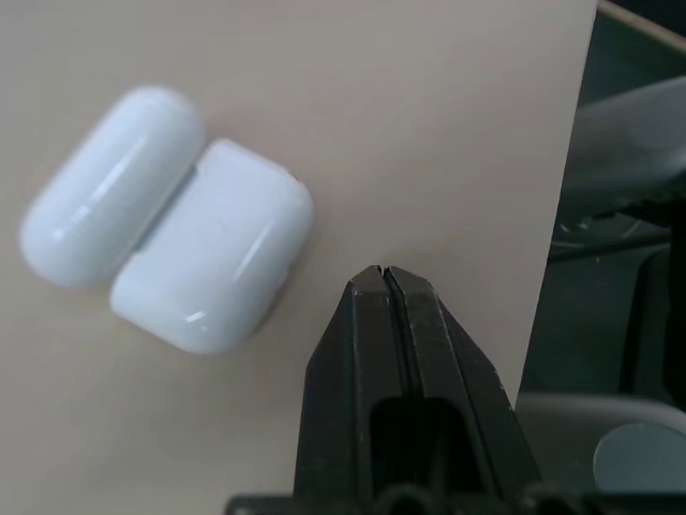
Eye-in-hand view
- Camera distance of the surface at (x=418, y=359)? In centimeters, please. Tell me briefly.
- The estimated depth of the surface at (x=418, y=359) from the camera is 6.4 centimeters.
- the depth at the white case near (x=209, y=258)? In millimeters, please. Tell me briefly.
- The distance between the lens and the white case near (x=209, y=258) is 85 millimeters.
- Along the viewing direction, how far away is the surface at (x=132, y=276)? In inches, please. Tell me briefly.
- The range from the camera to the surface at (x=132, y=276) is 3.3 inches.
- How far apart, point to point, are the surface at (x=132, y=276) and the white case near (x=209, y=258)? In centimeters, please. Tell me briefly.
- Going straight from the surface at (x=132, y=276) to the white case near (x=209, y=258) covers 1.6 centimeters.
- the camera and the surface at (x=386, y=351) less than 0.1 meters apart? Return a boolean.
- true
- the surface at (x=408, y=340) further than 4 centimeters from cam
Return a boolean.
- true
